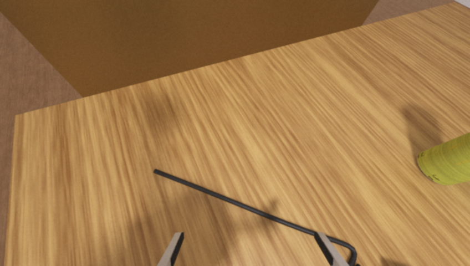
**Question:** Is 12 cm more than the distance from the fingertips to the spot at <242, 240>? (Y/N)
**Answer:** Y

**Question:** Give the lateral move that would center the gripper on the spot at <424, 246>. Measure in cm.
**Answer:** 21.6 to the right

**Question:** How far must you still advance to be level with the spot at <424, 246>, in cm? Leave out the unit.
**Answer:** 5.9

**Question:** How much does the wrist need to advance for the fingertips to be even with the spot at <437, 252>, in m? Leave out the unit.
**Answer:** 0.057

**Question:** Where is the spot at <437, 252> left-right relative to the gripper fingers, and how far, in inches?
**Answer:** 9.0 to the right

